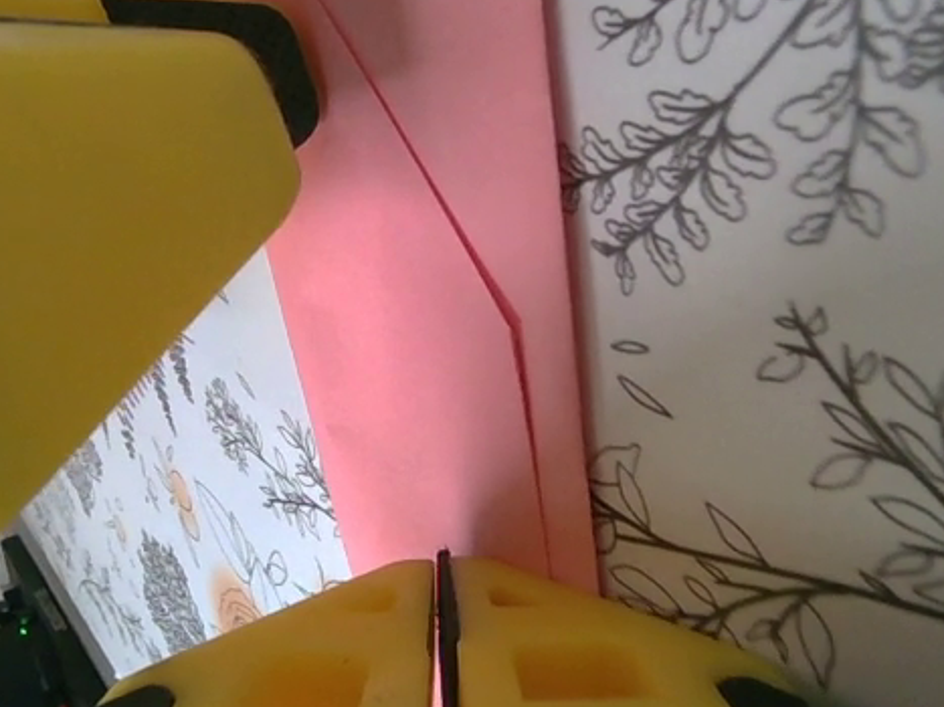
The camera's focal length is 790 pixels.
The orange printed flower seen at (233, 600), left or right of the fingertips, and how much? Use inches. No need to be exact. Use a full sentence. Measured sideways from the fingers, the position of the orange printed flower seen at (233, 600) is 2 in left.
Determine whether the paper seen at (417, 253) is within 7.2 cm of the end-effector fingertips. yes
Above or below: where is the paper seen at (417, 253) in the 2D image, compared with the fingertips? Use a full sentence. In the 2D image, the paper seen at (417, 253) is above the fingertips.
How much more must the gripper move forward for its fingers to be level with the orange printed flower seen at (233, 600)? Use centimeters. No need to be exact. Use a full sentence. The forward distance from the fingertips along the tool axis to the orange printed flower seen at (233, 600) is 6 cm.
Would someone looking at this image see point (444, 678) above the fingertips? No.
